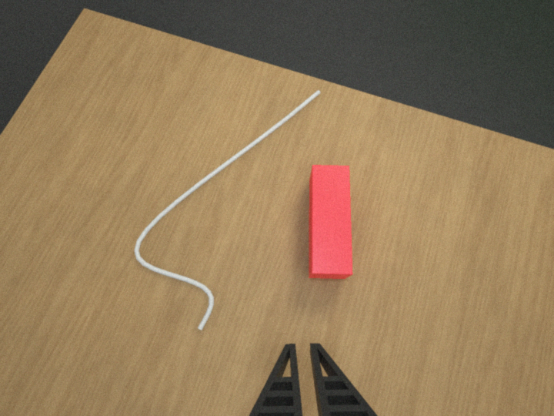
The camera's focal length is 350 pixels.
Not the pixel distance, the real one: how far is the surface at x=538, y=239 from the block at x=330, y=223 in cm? Around 21.8 cm
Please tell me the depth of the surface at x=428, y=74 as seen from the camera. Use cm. Around 149.7 cm
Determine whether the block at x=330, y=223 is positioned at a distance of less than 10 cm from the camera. No
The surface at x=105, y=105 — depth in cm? Around 40.3 cm
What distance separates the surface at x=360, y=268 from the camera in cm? Around 34.4 cm
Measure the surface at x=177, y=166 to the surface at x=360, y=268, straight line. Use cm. Around 22.1 cm
